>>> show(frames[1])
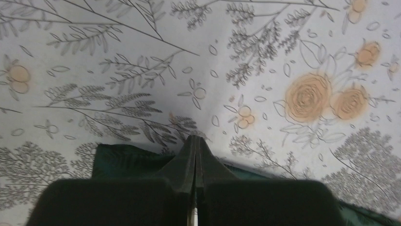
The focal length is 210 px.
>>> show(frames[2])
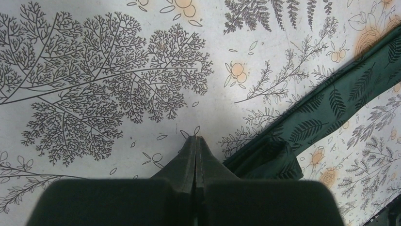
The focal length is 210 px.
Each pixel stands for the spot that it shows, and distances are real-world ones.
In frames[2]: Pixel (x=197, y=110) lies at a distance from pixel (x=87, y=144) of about 0.074 m.
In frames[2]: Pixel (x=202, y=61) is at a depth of 0.143 m.
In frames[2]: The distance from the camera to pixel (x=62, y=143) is 0.121 m.
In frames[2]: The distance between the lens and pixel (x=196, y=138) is 0.141 m.
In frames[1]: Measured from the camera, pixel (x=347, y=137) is 0.180 m away.
